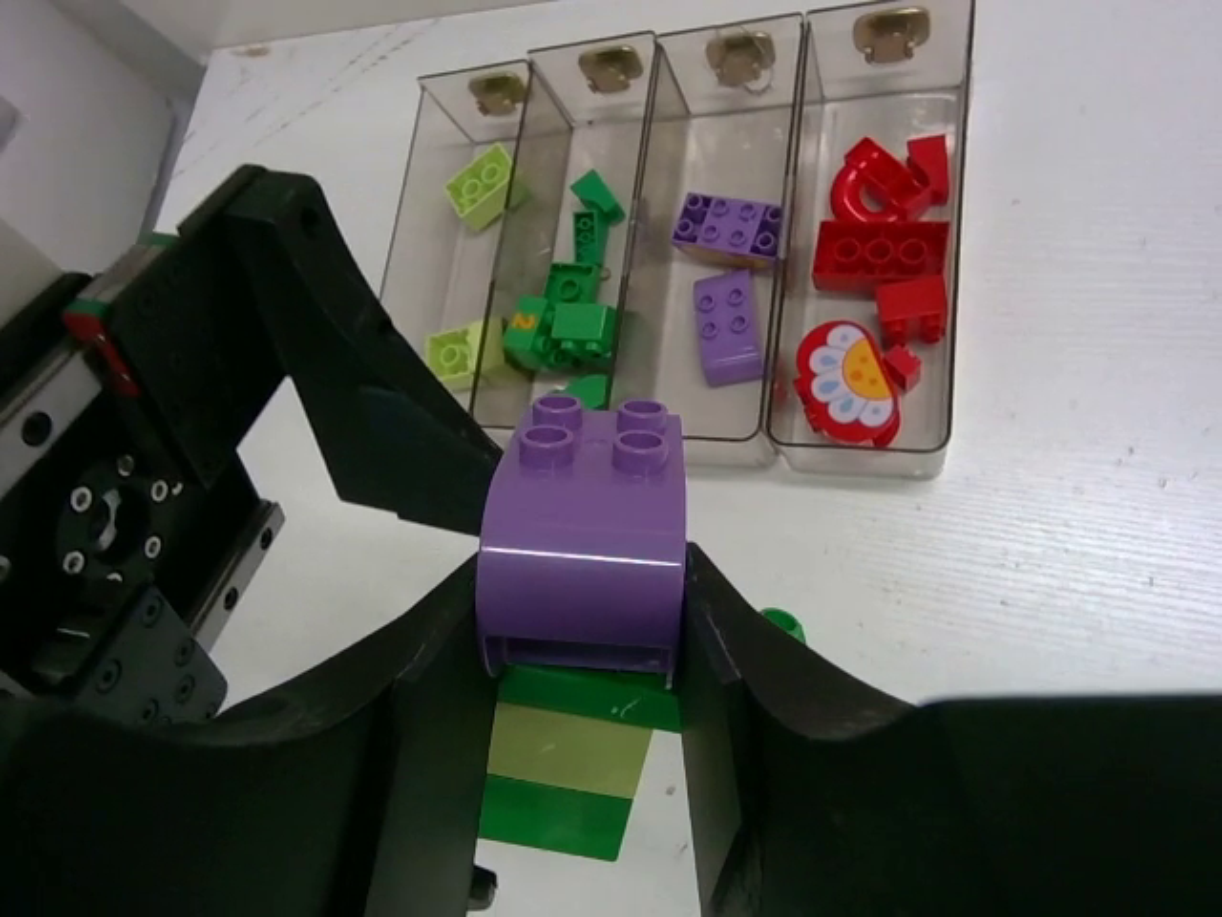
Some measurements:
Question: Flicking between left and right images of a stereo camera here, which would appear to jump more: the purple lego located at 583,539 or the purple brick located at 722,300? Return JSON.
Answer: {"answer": "the purple lego"}

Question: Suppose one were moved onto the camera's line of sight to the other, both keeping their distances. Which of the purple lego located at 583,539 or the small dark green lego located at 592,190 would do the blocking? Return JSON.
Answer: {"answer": "the purple lego"}

